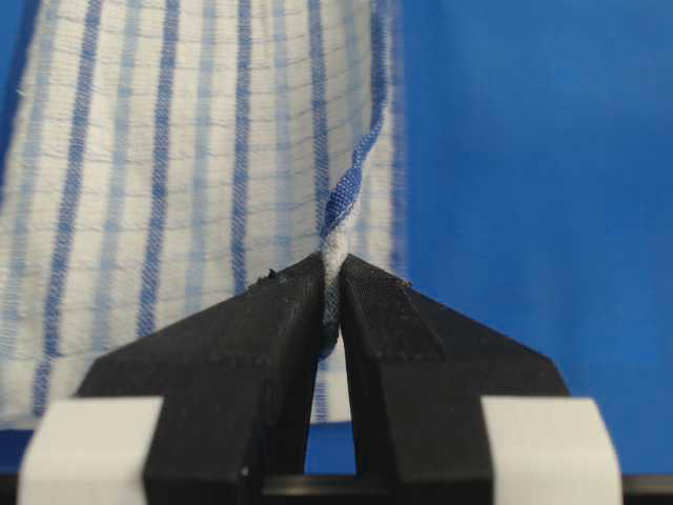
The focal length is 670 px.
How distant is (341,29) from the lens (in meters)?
0.251

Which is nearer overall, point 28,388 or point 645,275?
point 28,388

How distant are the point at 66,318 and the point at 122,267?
2.2 cm

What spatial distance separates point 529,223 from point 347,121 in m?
0.083

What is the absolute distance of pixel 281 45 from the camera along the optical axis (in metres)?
0.251

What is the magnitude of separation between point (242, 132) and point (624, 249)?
6.21 inches

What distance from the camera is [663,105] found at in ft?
0.988

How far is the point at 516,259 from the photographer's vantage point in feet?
0.829

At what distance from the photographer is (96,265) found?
20.5 centimetres

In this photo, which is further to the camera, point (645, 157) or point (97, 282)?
point (645, 157)

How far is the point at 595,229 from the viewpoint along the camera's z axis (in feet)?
0.876

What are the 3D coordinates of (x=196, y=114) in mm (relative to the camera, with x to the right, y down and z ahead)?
(-44, -46, 230)

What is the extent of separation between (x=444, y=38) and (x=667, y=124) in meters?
0.110

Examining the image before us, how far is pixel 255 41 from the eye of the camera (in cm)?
25.0

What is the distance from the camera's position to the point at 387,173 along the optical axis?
9.84 inches

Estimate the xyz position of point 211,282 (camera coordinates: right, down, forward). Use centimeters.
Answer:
(-3.6, 1.1, 21.3)

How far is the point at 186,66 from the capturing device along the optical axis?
238mm

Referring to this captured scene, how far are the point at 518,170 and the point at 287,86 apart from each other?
0.098 meters

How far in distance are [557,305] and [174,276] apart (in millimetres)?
140

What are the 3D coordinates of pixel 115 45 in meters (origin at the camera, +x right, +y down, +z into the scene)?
(-0.073, -0.071, 0.234)
